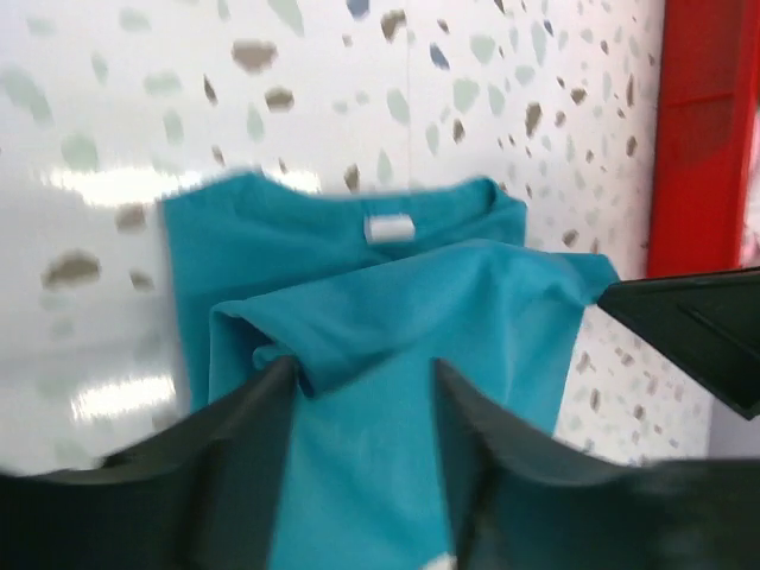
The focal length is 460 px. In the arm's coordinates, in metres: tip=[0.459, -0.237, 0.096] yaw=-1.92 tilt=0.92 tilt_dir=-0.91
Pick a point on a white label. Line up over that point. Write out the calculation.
White label: pixel (381, 228)
Where the gripper would land: (296, 337)
Gap right in the image ~ 0.065 m
Gap up in the image ~ 0.046 m
Image right, in the arm's axes = (cos(yaw), sin(yaw)) = (cos(-1.92), sin(-1.92)) = (-0.342, -0.940)
Image up, in the arm's axes = (-sin(yaw), cos(yaw)) = (0.940, -0.342)
Move = gap right * image right + gap up * image up = 0.065 * (-0.342, -0.940) + 0.046 * (0.940, -0.342) = (0.021, -0.077) m
Target = tip + move = (0.459, -0.237) + (0.021, -0.077) = (0.480, -0.314) m
Length of the move = sqrt(0.021**2 + (-0.077)**2) = 0.080 m
Lined up to begin with (within 0.02 m)? 0.080 >= 0.02, so no
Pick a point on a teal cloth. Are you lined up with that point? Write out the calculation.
Teal cloth: pixel (479, 302)
Where the gripper would land: (296, 337)
Gap right in the image ~ 0.085 m
Gap up in the image ~ 0.011 m
Image right, in the arm's axes = (cos(yaw), sin(yaw)) = (cos(-1.92), sin(-1.92)) = (-0.342, -0.940)
Image up, in the arm's axes = (-sin(yaw), cos(yaw)) = (0.940, -0.342)
Move = gap right * image right + gap up * image up = 0.085 * (-0.342, -0.940) + 0.011 * (0.940, -0.342) = (-0.019, -0.084) m
Target = tip + move = (0.459, -0.237) + (-0.019, -0.084) = (0.440, -0.321) m
Length of the move = sqrt((-0.019)**2 + (-0.084)**2) = 0.086 m
Lined up (within 0.02 m)? 0.086 >= 0.02, so no
